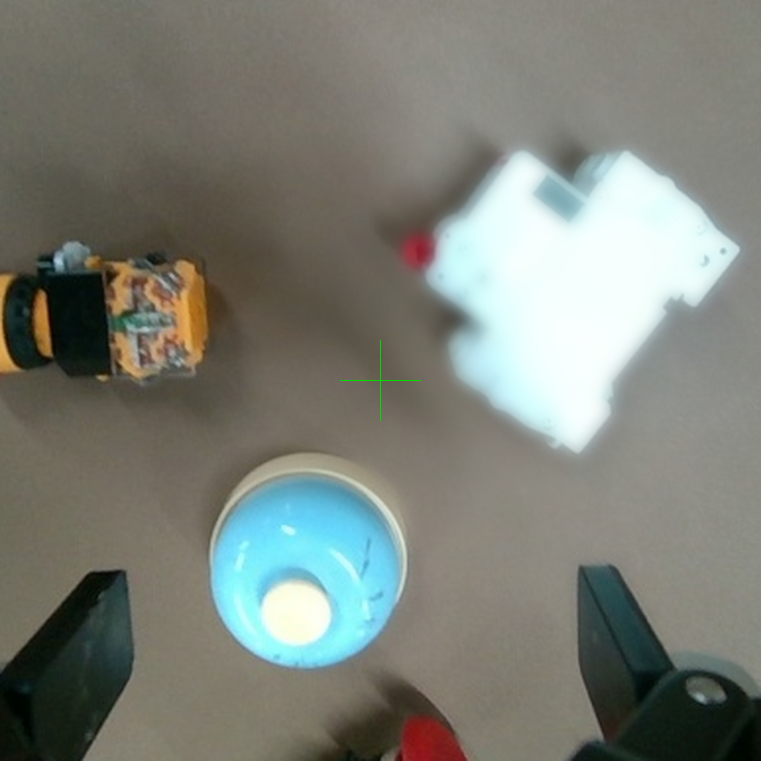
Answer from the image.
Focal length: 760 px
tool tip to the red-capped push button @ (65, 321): 112 mm
